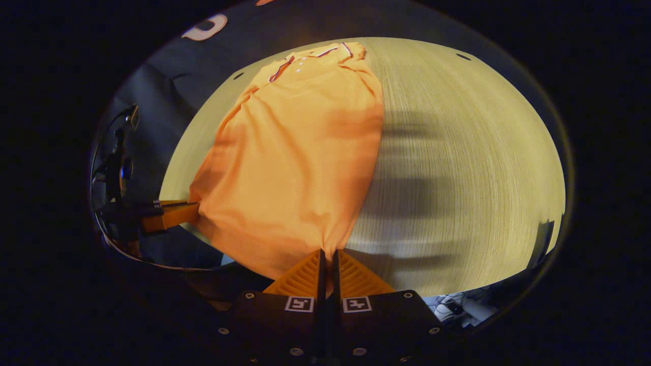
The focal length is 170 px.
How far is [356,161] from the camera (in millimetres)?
155

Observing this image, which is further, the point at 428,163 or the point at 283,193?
the point at 283,193

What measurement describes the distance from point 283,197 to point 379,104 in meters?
0.17

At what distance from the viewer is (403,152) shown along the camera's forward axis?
5.73 inches

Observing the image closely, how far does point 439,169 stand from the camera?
12.8 centimetres

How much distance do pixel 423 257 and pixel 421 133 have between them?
0.458 ft

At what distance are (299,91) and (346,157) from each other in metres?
0.18

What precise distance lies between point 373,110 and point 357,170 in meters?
0.09

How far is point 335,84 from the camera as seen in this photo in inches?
8.27

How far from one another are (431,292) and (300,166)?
0.19 meters

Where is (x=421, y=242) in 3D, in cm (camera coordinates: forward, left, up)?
(11.4, -8.1, -5.3)

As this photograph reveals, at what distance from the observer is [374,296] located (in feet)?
0.21

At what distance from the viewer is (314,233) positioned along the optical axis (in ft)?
0.47

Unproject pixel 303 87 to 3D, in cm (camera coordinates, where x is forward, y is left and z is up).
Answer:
(23.0, 3.9, 19.3)

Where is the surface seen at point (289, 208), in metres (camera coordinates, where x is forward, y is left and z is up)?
(0.160, 0.037, -0.024)

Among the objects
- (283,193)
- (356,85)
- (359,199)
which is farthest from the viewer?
(356,85)

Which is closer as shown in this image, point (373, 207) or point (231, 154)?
point (373, 207)

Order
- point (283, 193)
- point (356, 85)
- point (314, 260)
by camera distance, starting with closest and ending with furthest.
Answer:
point (314, 260) < point (283, 193) < point (356, 85)

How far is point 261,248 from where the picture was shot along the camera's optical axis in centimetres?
15.8

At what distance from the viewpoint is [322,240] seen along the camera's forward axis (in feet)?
0.46

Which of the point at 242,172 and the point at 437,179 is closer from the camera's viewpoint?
the point at 437,179

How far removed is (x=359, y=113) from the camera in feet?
0.57

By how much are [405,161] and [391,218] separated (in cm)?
6.2
